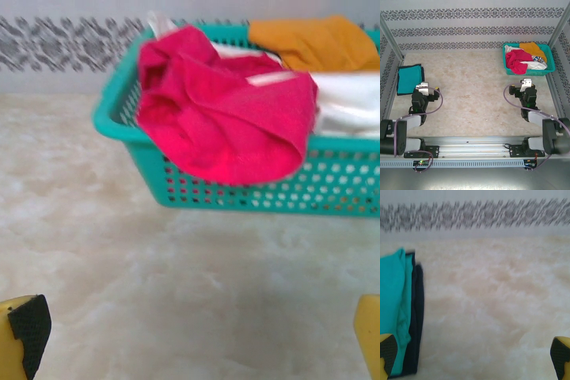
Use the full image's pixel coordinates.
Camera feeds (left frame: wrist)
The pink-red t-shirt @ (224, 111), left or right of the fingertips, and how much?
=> About 1.4 centimeters right.
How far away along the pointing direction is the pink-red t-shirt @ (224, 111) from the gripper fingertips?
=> 12.2 centimeters more.
